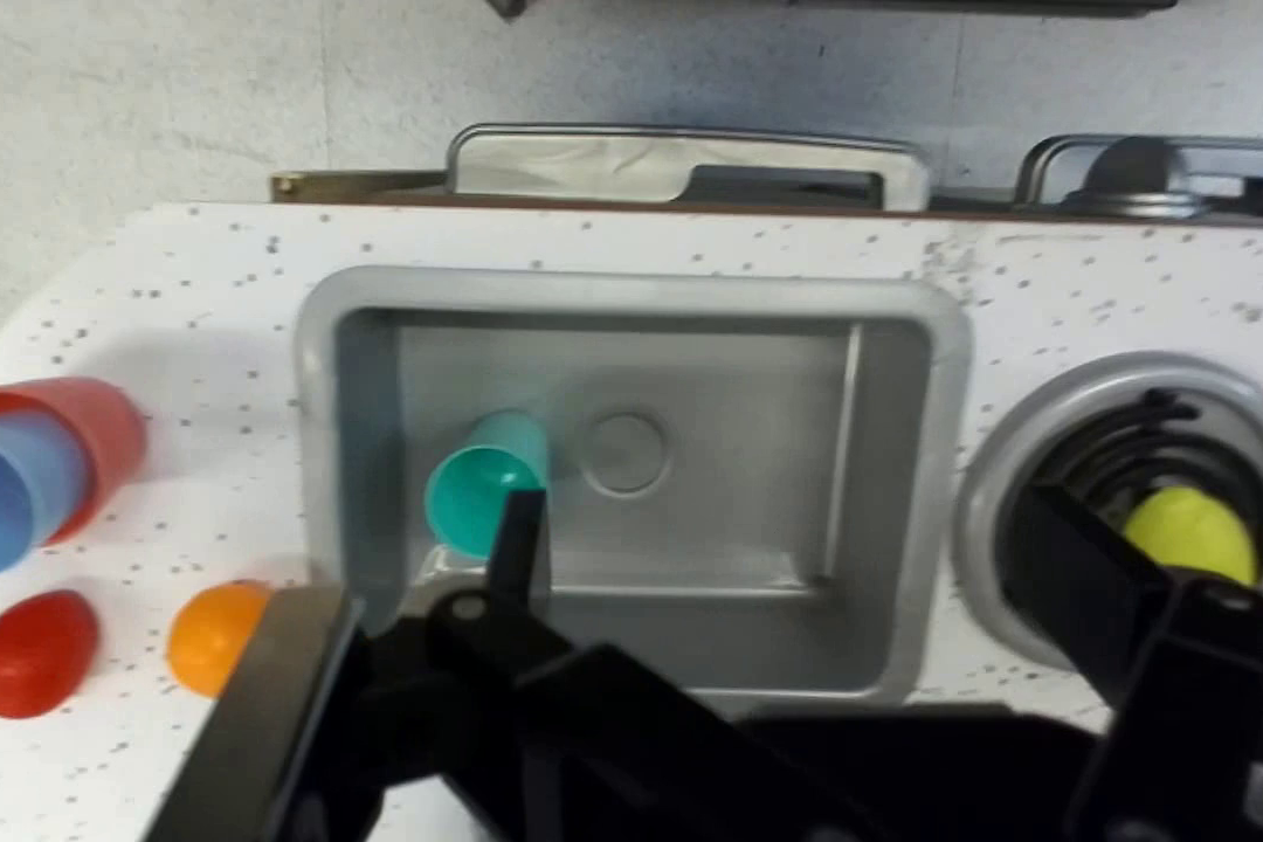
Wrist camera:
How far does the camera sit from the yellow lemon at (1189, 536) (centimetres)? approximately 29.7 centimetres
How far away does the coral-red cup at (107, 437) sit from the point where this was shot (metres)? approximately 0.307 metres
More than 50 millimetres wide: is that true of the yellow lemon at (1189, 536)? no
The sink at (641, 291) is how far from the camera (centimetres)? approximately 32.0 centimetres
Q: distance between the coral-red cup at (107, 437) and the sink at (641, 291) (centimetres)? approximately 19.9 centimetres
